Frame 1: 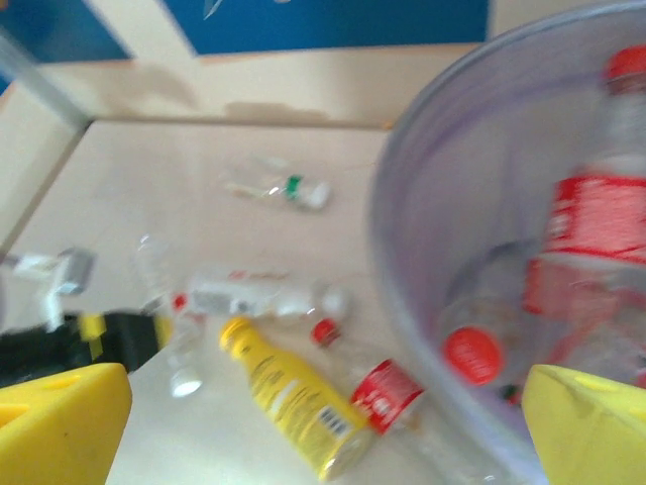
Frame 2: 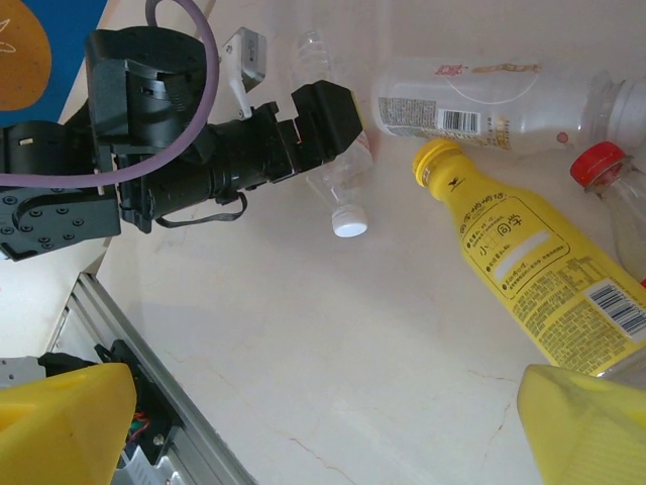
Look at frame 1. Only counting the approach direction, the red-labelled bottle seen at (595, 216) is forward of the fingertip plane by 13.2 cm.
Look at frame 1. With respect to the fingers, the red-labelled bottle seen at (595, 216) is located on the right.
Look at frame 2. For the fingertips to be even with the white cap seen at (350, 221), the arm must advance 25.8 cm.
